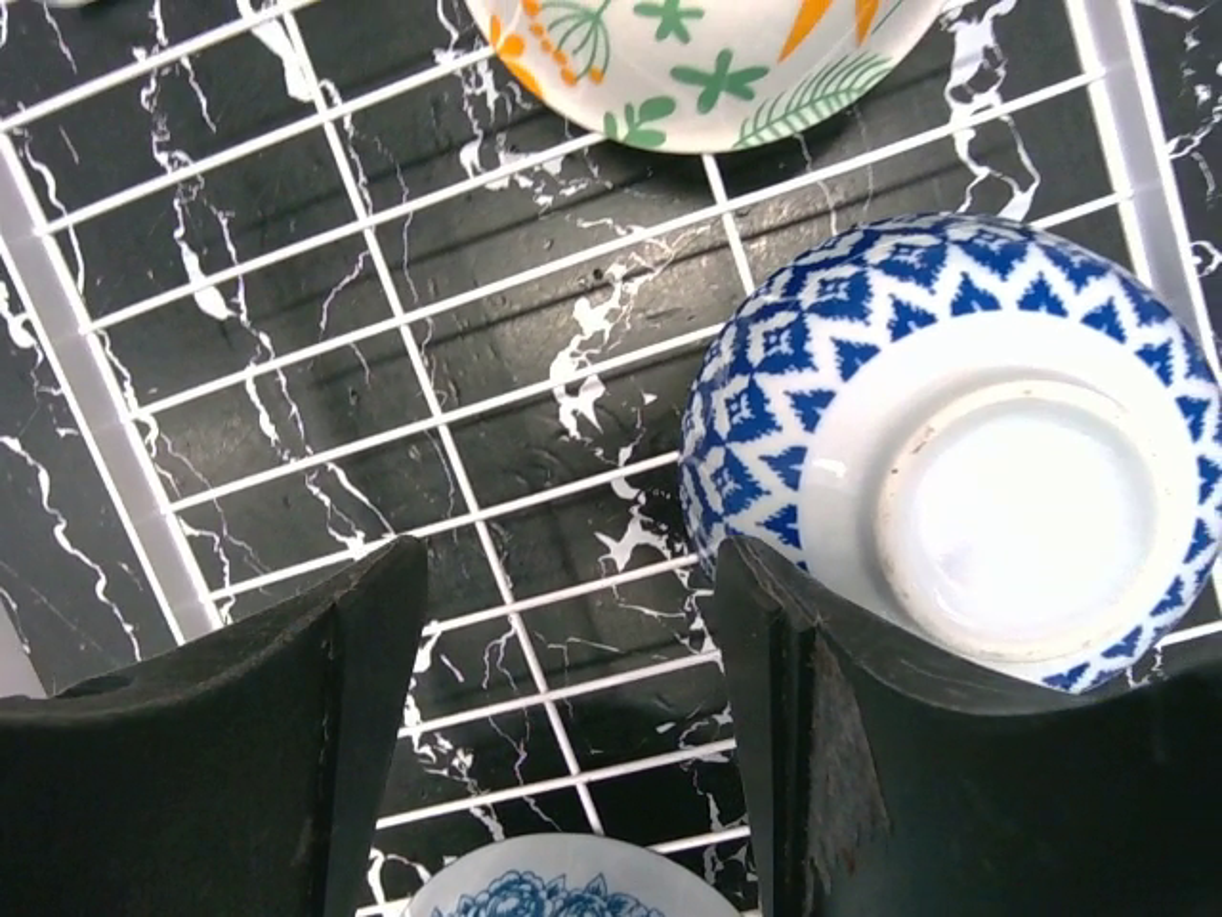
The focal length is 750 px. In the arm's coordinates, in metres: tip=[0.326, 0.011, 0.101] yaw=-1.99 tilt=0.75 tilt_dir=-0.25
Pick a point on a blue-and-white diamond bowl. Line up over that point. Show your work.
Blue-and-white diamond bowl: pixel (993, 459)
Where the gripper would land: (622, 480)
Error right in the picture ≈ 0.074 m
Error up in the picture ≈ 0.021 m
Picture right, in the arm's axes = (cos(yaw), sin(yaw)) = (cos(-1.99), sin(-1.99)) = (-0.407, -0.913)
Picture up, in the arm's axes = (-sin(yaw), cos(yaw)) = (0.913, -0.407)
Move = error right * picture right + error up * picture up = 0.074 * (-0.407, -0.913) + 0.021 * (0.913, -0.407) = (-0.011, -0.076) m
Goal = tip + move = (0.326, 0.011) + (-0.011, -0.076) = (0.315, -0.065) m
Distance to move = sqrt((-0.011)^2 + (-0.076)^2) = 0.077 m
Lined up before the move (within 0.02 m)? 0.077 >= 0.02, so no
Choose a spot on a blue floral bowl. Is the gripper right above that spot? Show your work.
Blue floral bowl: pixel (554, 883)
Where the gripper would land: (622, 480)
Error right in the picture ≈ -0.010 m
Error up in the picture ≈ -0.098 m
Picture right, in the arm's axes = (cos(yaw), sin(yaw)) = (cos(-1.99), sin(-1.99)) = (-0.407, -0.913)
Picture up, in the arm's axes = (-sin(yaw), cos(yaw)) = (0.913, -0.407)
Move = error right * picture right + error up * picture up = -0.010 * (-0.407, -0.913) + (-0.098) * (0.913, -0.407) = (-0.085, 0.049) m
Goal = tip + move = (0.326, 0.011) + (-0.085, 0.049) = (0.241, 0.060) m
Distance to move = sqrt((-0.085)^2 + 0.049^2) = 0.098 m
Lined up (within 0.02 m)? 0.098 >= 0.02, so no
